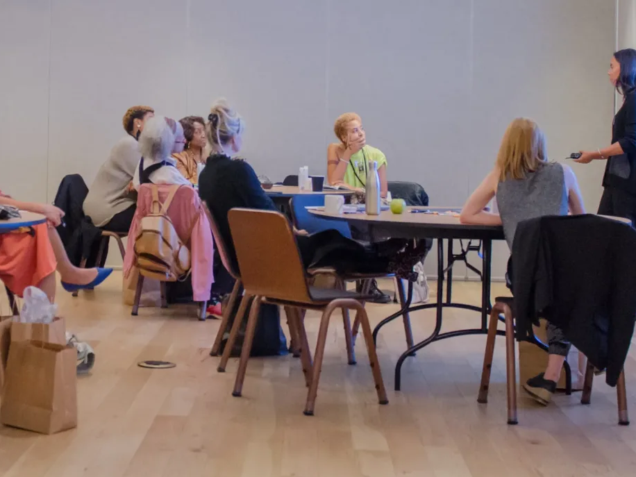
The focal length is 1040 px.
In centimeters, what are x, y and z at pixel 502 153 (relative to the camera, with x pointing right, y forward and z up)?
(68, 400, 32)

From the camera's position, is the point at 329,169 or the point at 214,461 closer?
the point at 214,461

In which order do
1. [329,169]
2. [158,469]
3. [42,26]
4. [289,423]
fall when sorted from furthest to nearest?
[42,26] → [329,169] → [289,423] → [158,469]

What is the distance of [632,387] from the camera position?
4506mm

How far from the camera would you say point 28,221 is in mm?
3373

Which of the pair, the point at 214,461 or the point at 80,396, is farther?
the point at 80,396

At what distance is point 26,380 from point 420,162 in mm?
5600

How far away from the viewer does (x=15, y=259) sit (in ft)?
13.7

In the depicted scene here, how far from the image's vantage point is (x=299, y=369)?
4648mm

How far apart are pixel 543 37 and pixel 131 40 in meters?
3.32

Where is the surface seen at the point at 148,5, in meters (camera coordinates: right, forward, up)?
(-1.41, 8.59, 1.95)

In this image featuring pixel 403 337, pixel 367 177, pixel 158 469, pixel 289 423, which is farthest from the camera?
pixel 403 337

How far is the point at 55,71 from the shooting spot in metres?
8.65

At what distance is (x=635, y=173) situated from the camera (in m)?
6.06

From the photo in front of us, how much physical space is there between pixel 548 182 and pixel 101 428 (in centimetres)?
184

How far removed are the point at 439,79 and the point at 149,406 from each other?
5.33 m

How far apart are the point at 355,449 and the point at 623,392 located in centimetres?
111

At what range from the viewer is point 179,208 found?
5957 millimetres

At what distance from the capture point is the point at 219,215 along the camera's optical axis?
4.43 metres

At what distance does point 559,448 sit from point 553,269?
612mm

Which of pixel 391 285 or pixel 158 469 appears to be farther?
pixel 391 285

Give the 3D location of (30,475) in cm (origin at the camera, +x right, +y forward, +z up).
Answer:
(-83, 293, -69)

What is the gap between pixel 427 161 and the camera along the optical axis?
8601 millimetres
